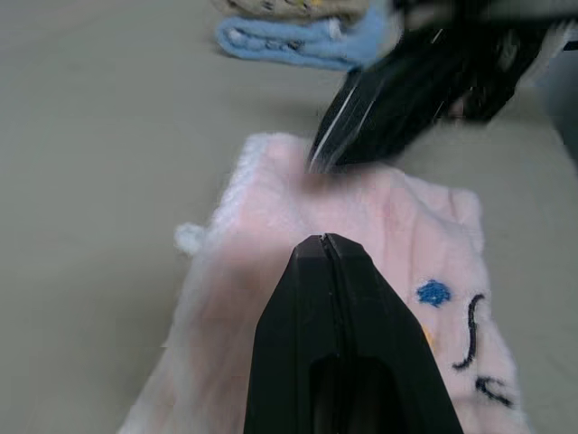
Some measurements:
Who's farther from the camera here, pixel <230, 260> or pixel <285, 290>?
Answer:
pixel <230, 260>
Tell me which of pixel <360, 94> and pixel <293, 180> is more distant from the lens.
Answer:
pixel <293, 180>
Please tell me the depth of pixel <546, 59> as seen from the camera. (Unit: m) Leave out the unit.
Answer:
0.140
What distance separates pixel <559, 33> from the camera, in m? Leave out the unit.
Answer:
0.133
Pixel <338, 325> — depth, in m? Leave out the unit.
Answer:
0.063
Please determine how far apart pixel <360, 94> and pixel <230, 260> are. (Unit: m) Leave out the unit.
Answer:
0.071
